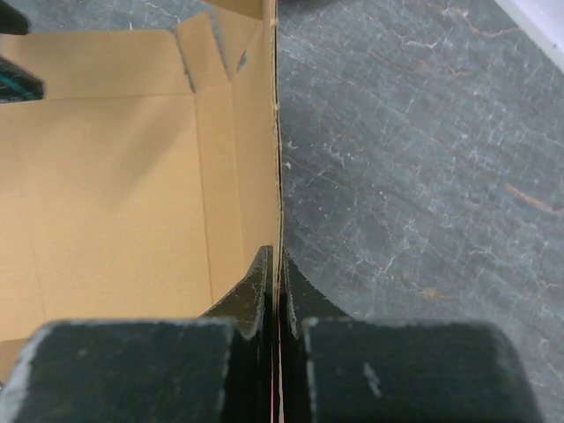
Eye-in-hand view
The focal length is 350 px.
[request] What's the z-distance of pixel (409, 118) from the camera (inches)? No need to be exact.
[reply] 17 inches.
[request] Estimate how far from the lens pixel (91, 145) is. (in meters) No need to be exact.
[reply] 0.37 meters.
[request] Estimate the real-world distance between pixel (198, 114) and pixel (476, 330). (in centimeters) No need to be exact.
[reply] 40 centimeters.
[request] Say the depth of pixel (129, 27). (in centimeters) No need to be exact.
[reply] 41 centimeters.
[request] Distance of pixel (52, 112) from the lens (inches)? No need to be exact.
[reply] 14 inches.
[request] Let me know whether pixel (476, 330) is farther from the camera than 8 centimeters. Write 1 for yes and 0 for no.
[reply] 0
